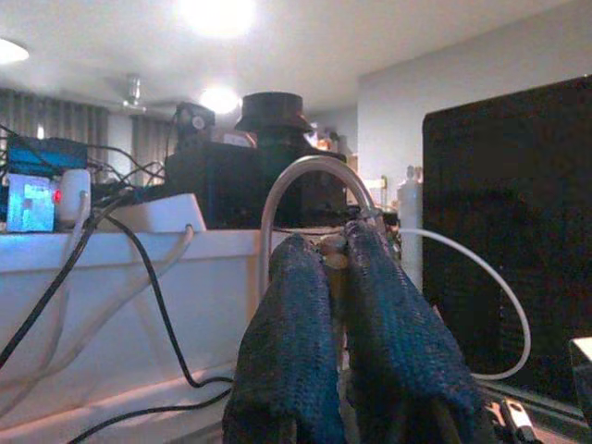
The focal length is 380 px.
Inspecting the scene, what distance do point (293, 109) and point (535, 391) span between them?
0.656 metres

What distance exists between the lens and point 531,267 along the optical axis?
0.552 metres

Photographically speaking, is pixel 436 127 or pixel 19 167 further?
pixel 436 127

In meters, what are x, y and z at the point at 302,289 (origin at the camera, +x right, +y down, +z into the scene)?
(0.001, 0.012, 0.070)

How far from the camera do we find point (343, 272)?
8.5 centimetres

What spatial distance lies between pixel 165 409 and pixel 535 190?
0.590 meters

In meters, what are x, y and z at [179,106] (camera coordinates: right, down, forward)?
(-0.239, -0.239, 0.753)

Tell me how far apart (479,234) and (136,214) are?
50.8cm

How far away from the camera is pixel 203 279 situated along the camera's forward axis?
51.9 centimetres

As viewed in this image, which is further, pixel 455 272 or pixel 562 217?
pixel 455 272

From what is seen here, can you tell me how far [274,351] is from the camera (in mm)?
59

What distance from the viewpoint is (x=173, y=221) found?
0.451 meters

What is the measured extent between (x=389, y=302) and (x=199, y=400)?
51.7 centimetres

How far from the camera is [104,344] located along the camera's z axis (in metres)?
0.433

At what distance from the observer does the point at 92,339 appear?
0.424 meters

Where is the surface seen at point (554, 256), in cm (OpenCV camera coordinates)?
(36.3, 4.4, 53.0)

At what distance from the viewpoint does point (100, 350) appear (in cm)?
43.1

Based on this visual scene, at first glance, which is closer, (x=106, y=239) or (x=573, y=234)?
(x=106, y=239)

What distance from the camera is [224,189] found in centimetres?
63.9

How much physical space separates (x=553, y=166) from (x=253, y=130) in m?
0.512

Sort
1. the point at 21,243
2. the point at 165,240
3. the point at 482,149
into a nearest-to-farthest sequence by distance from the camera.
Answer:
the point at 21,243 → the point at 165,240 → the point at 482,149

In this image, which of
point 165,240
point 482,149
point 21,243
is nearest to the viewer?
point 21,243

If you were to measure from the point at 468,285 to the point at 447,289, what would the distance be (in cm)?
3.9
